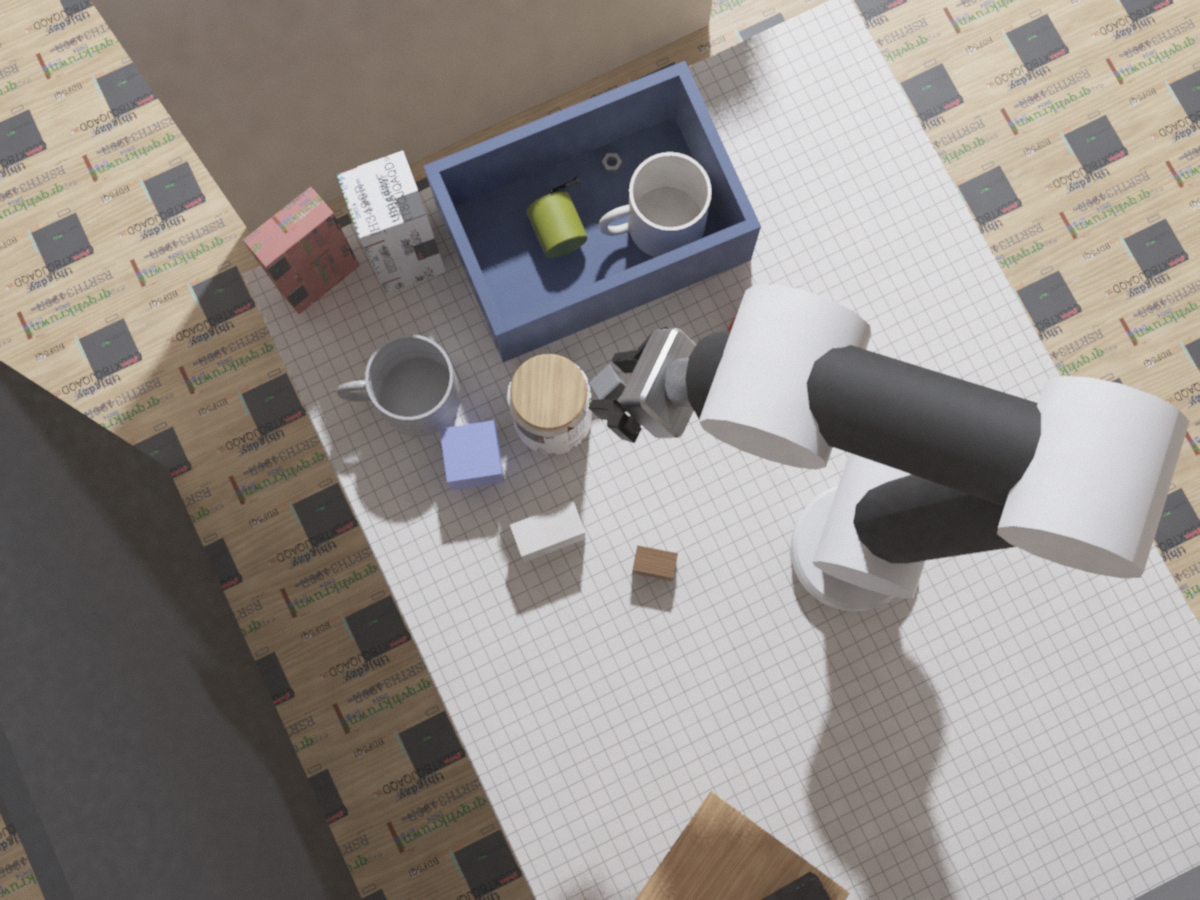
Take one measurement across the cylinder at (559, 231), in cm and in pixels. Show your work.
Actual size ~ 6.7 cm
Opposite edges: (544, 196), (569, 252)
Size in the image = sqrt((569 - 544)**2 + (252 - 196)**2) = 61 px
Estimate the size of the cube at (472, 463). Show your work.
Actual size ~ 6.6 cm
Opposite edges: (467, 425), (476, 486)
Size in the image = sqrt((476 - 467)**2 + (486 - 425)**2) = 62 px
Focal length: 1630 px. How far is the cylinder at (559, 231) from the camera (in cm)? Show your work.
Distance = focal length * actual size / size in the image = 1630 * 6.7 / 61 = 179.0 cm
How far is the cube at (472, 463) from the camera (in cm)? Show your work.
Distance = focal length * actual size / size in the image = 1630 * 6.6 / 62 = 173.5 cm
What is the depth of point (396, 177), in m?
1.633
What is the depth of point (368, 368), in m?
1.707
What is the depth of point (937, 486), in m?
1.333
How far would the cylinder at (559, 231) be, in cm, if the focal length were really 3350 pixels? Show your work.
Distance = focal length * actual size / size in the image = 3350 * 6.7 / 61 = 368.0 cm
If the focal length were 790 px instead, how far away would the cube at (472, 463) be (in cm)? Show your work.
Distance = focal length * actual size / size in the image = 790 * 6.6 / 62 = 84.1 cm
